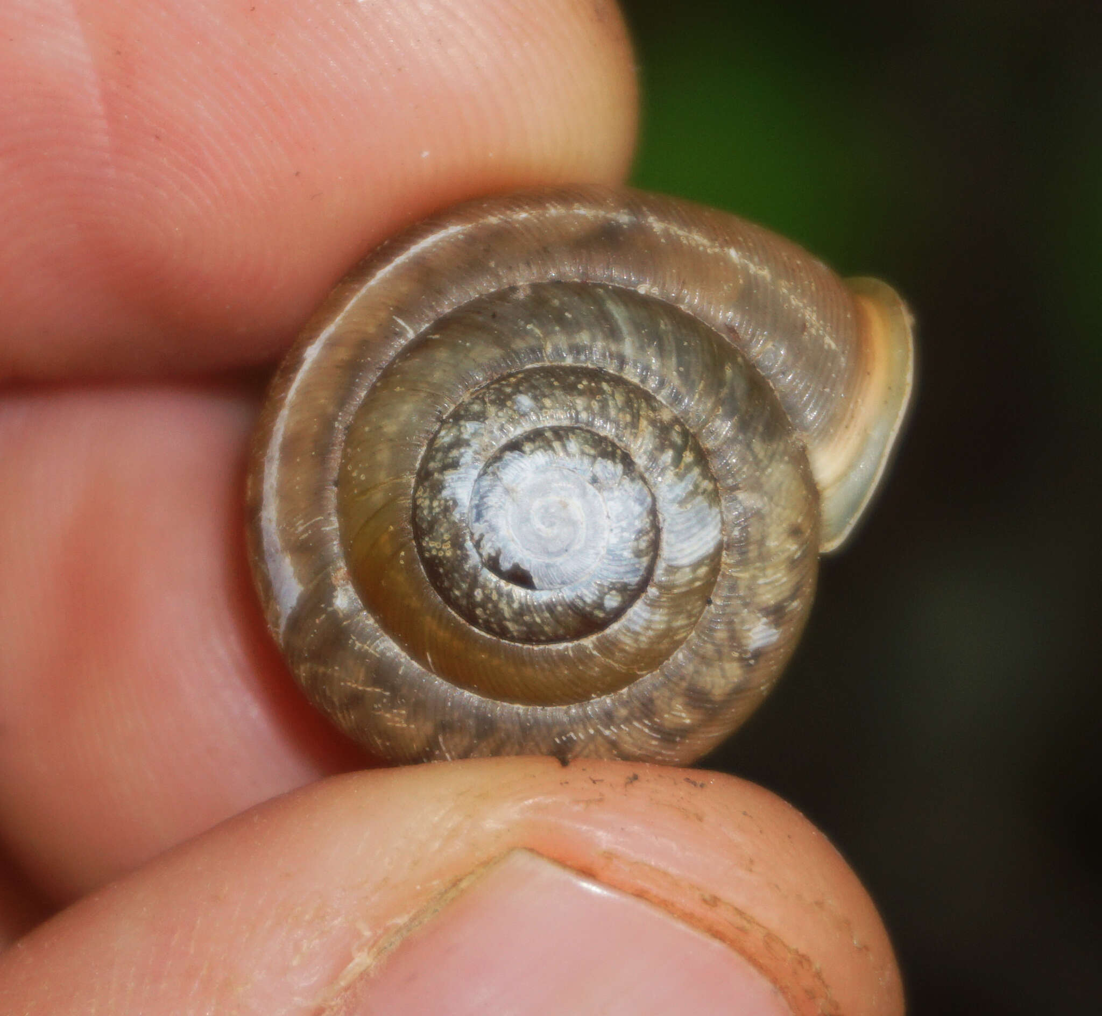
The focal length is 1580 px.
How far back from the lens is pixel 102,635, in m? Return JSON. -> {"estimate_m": 0.065}
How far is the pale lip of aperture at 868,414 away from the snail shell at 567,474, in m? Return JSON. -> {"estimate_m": 0.012}
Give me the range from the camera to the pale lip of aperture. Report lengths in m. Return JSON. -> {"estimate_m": 0.054}
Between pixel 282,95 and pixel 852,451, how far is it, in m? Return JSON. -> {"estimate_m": 0.024}
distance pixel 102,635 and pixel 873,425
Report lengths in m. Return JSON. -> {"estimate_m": 0.032}
